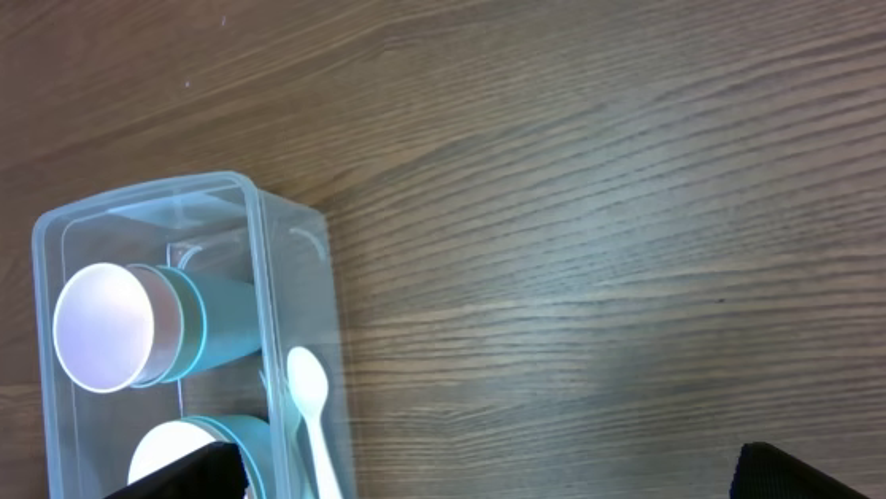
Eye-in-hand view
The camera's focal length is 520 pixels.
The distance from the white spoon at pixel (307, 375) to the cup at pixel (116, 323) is 4.9 inches.
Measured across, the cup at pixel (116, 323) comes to 3.1 inches.
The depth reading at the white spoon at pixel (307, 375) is 14.7 inches.
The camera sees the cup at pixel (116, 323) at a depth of 11.7 inches.
